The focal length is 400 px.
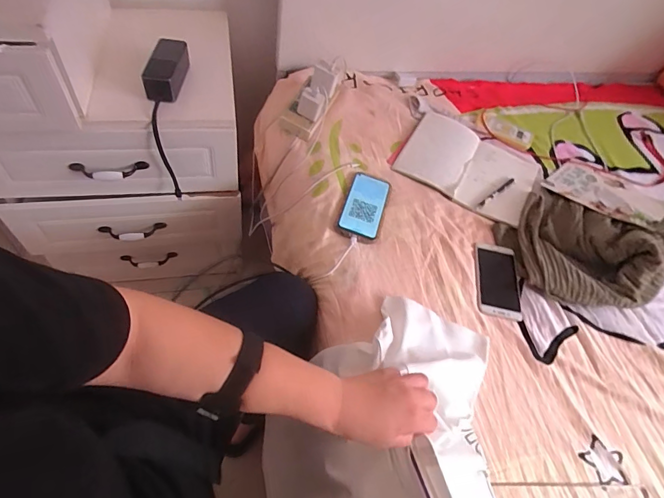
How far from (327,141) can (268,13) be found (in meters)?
0.574

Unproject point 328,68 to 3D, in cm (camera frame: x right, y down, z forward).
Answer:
(-1.0, -36.6, 80.2)

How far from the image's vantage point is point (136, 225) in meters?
0.833

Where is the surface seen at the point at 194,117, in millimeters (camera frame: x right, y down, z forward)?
(-245, -232, 683)

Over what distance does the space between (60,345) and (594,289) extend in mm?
755

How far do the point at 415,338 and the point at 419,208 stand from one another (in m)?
0.284

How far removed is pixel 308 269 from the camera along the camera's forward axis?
693 mm

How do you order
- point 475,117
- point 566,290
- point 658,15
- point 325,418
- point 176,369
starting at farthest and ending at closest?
1. point 658,15
2. point 475,117
3. point 566,290
4. point 325,418
5. point 176,369

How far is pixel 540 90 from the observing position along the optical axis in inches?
41.88

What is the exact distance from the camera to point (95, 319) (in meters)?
0.262

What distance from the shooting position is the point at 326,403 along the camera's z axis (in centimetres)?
39.1

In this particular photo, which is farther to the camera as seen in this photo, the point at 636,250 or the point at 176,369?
the point at 636,250

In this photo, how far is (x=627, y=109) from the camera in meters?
1.071

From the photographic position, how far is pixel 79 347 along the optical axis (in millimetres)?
259

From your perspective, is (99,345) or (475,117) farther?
(475,117)

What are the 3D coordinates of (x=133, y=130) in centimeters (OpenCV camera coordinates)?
(-34.7, -20.6, 66.5)

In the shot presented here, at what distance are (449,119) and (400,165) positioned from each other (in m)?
0.196

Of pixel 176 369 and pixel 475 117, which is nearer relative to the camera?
pixel 176 369

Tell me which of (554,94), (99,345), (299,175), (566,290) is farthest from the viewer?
(554,94)

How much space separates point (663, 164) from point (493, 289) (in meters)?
0.608

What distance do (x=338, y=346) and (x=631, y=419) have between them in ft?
1.441

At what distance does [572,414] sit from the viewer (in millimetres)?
606

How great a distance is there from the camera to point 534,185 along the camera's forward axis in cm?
86.3
